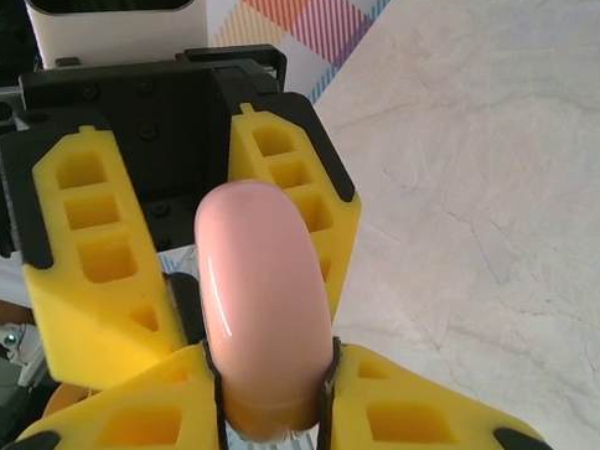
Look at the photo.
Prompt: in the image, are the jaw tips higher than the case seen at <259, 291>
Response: No.

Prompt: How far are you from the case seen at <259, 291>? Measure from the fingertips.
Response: Approx. 2.7cm.

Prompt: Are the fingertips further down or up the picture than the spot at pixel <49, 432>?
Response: Up.

